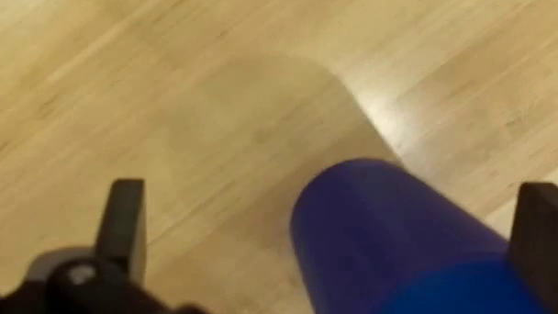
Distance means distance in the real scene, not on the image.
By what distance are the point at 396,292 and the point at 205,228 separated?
4.80 inches

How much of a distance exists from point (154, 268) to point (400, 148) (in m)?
0.122

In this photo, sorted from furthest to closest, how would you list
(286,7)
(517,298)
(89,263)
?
(286,7) → (517,298) → (89,263)

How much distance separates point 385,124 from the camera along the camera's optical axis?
0.301 meters

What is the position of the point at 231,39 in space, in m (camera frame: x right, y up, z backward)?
(-0.019, 0.048, -0.271)

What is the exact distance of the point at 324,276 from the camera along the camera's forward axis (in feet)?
0.777

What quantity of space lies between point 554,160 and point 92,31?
0.219 meters

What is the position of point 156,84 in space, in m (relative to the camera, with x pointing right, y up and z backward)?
(-0.050, 0.029, -0.270)

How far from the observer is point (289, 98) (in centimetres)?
28.5

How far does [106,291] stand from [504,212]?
262 millimetres

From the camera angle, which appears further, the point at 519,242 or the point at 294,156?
the point at 294,156

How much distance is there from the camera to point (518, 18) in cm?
29.7

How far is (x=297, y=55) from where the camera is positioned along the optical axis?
280 mm

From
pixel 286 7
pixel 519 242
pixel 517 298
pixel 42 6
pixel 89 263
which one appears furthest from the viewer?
pixel 286 7

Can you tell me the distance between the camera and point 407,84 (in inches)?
11.65

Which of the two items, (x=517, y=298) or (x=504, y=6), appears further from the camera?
(x=504, y=6)

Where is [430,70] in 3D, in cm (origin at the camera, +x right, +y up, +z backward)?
(6.4, 3.7, -29.6)

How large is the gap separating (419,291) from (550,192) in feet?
0.167

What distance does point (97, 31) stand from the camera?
0.257m

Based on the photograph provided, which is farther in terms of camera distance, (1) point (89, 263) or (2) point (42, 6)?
(2) point (42, 6)

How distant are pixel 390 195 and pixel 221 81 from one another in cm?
8.1

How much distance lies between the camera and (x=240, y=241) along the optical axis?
12.00 inches

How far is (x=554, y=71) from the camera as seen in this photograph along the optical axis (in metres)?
0.311
